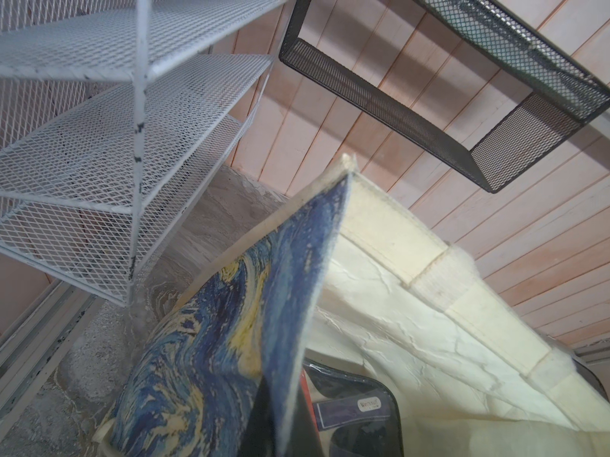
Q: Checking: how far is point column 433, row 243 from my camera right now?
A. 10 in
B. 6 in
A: B. 6 in
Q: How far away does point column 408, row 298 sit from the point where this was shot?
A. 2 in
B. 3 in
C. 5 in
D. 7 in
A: D. 7 in
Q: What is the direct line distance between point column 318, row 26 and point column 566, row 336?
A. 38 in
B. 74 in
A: A. 38 in
